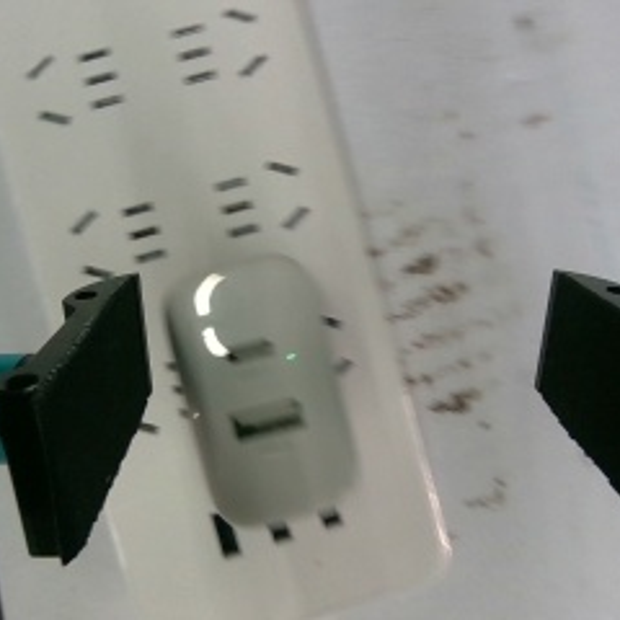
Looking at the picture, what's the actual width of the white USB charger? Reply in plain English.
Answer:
Best guess: 1.6 in.
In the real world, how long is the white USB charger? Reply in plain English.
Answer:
Approximately 2.7 in.
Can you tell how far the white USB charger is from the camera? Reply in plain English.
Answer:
It's roughly 5.8 in from the lens.
